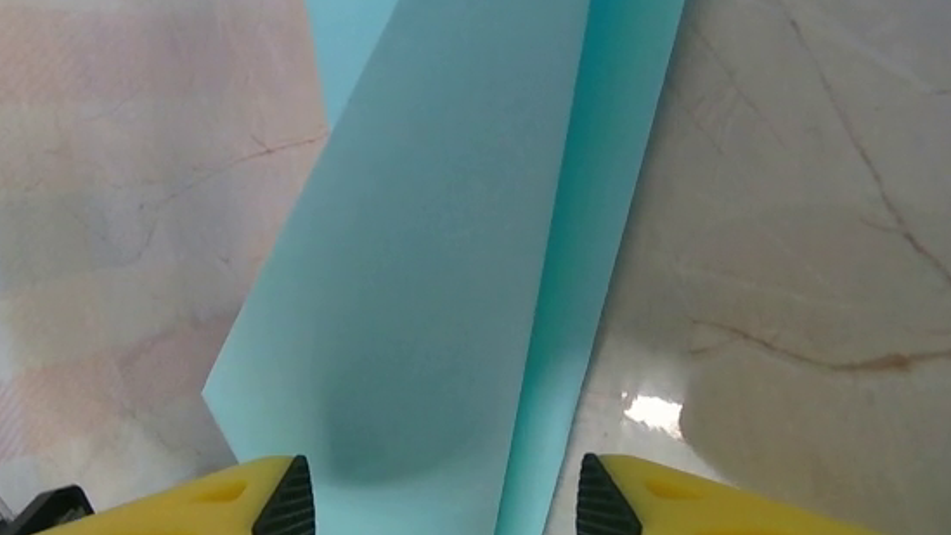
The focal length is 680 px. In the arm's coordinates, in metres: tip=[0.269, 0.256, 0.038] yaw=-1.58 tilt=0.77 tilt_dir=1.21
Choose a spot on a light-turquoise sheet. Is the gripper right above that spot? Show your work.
Light-turquoise sheet: at (432, 286)
Going straight down, the gripper lands at: (510, 446)
Offset right in the picture: about -0.007 m
Offset up in the picture: about 0.026 m
Picture right, in the arm's axes = (cos(yaw), sin(yaw)) = (cos(-1.58), sin(-1.58)) = (-0.009, -1.000)
Picture up, in the arm's axes = (-sin(yaw), cos(yaw)) = (1.000, -0.009)
Move = offset right * picture right + offset up * picture up = -0.007 * (-0.009, -1.000) + 0.026 * (1.000, -0.009) = (0.026, 0.007) m
New position = tip + move = (0.269, 0.256) + (0.026, 0.007) = (0.295, 0.263) m
Distance to move = sqrt(0.026^2 + 0.007^2) = 0.027 m
Lined up (within 0.02 m)? 0.027 >= 0.02, so no
